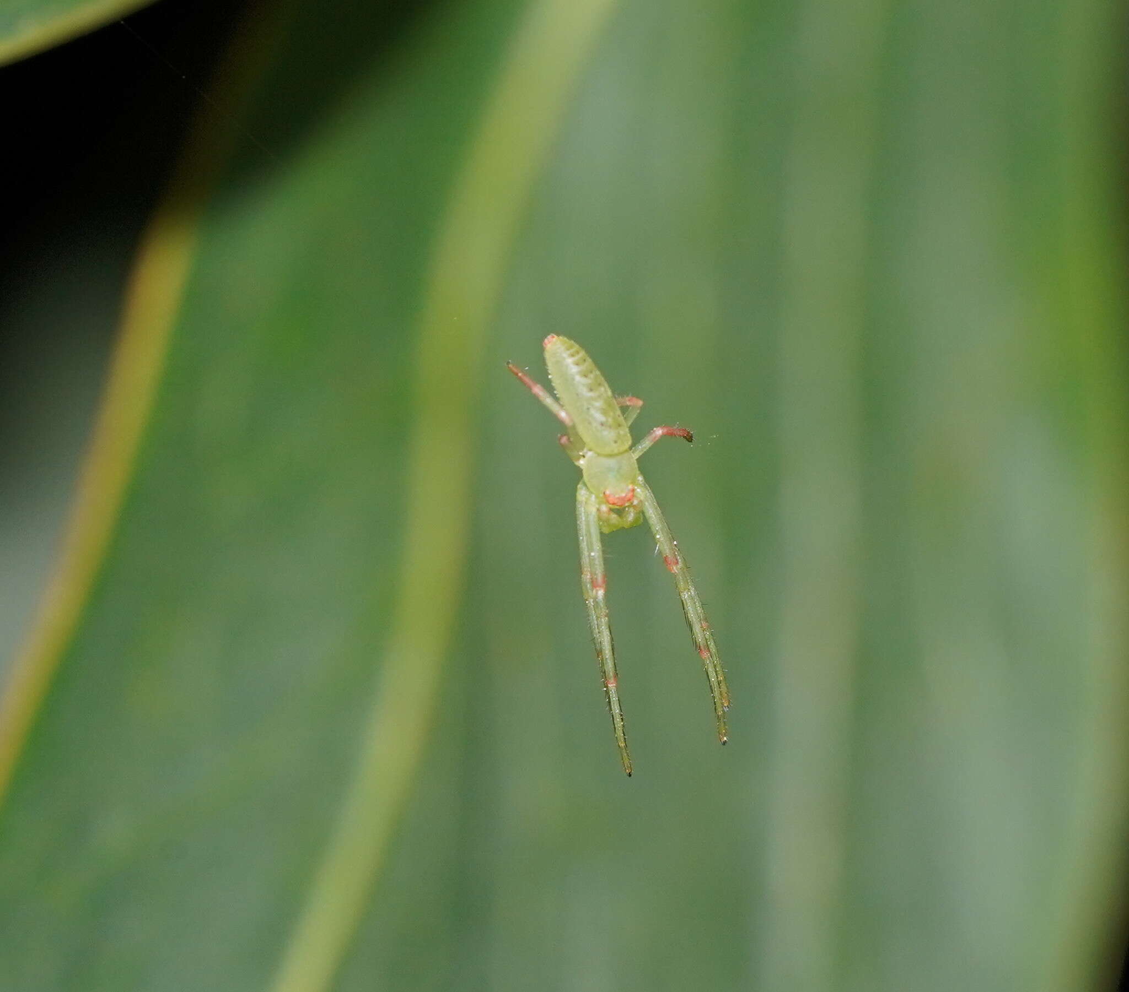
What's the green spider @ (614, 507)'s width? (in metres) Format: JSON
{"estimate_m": 0.005}

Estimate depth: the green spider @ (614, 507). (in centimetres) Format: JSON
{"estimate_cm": 6.3}

